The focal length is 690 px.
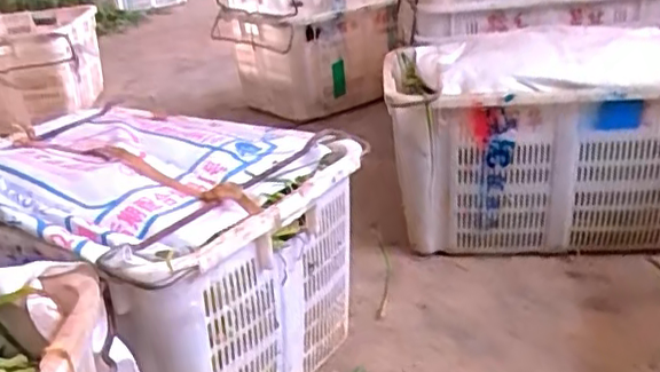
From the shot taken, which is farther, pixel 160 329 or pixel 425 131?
pixel 425 131

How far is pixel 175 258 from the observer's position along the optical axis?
30.77 inches

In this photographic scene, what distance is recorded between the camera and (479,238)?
146.5cm

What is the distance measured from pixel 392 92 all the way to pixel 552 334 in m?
0.558

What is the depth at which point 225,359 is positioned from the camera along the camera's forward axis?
886 millimetres

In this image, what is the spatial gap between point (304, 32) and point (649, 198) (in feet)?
4.896

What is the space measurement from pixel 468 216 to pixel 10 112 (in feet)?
5.254

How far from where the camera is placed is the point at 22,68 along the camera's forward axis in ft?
7.782

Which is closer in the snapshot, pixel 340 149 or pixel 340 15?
pixel 340 149

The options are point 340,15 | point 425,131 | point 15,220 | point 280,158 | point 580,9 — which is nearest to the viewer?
point 15,220

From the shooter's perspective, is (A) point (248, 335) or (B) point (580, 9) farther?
(B) point (580, 9)

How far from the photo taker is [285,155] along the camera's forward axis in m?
1.106

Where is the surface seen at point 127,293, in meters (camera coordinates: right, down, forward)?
(-0.237, 0.126, 0.790)

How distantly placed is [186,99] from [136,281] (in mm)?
2184

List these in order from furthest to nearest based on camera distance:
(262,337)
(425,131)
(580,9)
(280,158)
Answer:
(580,9) > (425,131) > (280,158) > (262,337)

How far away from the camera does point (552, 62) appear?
1535 millimetres

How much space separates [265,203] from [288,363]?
0.807ft

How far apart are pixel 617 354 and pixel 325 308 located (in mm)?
497

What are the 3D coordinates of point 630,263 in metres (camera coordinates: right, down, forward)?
(0.622, 0.163, 1.441)

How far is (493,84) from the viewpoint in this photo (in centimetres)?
146.8

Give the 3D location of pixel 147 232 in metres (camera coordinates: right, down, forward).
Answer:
(-0.238, 0.061, 0.882)

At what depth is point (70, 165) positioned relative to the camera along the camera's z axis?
1.026 metres

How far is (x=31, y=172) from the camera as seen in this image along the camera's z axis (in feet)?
3.245
